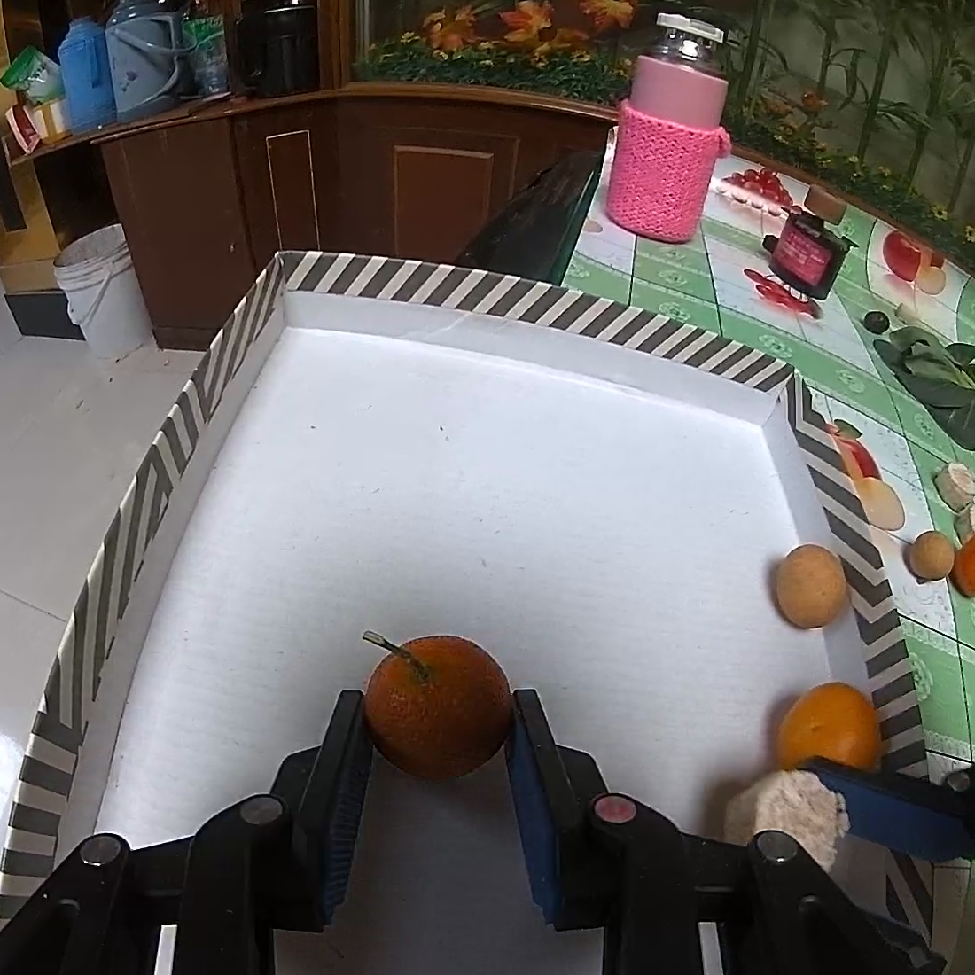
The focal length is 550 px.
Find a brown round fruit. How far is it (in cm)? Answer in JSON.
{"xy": [435, 698], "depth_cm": 10.3}
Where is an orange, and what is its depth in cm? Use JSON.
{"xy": [829, 721], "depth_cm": 11.9}
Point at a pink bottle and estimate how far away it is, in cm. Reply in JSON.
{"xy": [672, 137], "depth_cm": 26.1}
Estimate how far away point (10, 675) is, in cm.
86.3
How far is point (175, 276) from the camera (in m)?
1.208
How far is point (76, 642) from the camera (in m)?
0.095
